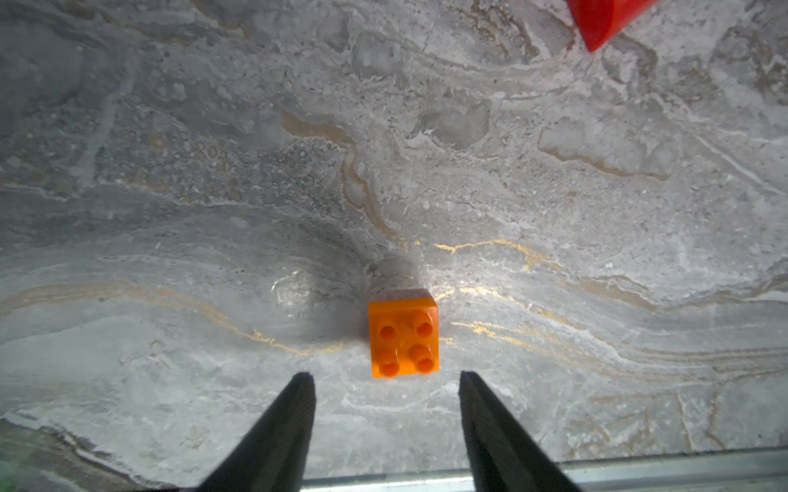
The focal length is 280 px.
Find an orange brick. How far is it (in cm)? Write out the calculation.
Position in the image: (403, 322)
Edge pixels: (402, 300), (407, 374)
Size in pixels = sqrt((407 - 402)^2 + (374 - 300)^2) = 74 px
Actual size: about 3.3 cm
Depth = focal length * actual size / size in pixels = 280 * 3.3 / 74 = 12.5 cm
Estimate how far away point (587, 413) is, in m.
0.157
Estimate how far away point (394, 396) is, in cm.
14.5
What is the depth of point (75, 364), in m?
0.128
